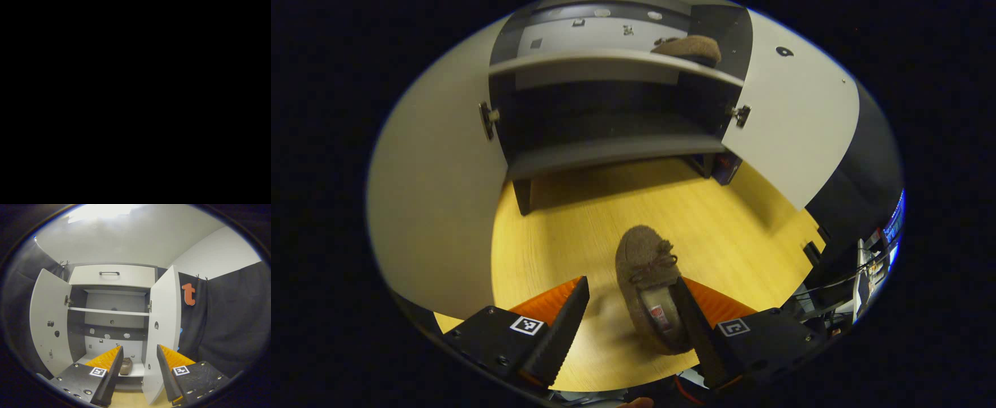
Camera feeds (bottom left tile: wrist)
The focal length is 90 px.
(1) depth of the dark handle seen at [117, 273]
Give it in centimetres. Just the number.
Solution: 47
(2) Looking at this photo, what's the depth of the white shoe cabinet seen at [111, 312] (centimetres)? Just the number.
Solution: 45
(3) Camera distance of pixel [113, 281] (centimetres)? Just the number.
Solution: 47
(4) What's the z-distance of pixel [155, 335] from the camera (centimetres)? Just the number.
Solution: 35
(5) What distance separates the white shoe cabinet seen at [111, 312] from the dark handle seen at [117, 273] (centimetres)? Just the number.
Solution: 24
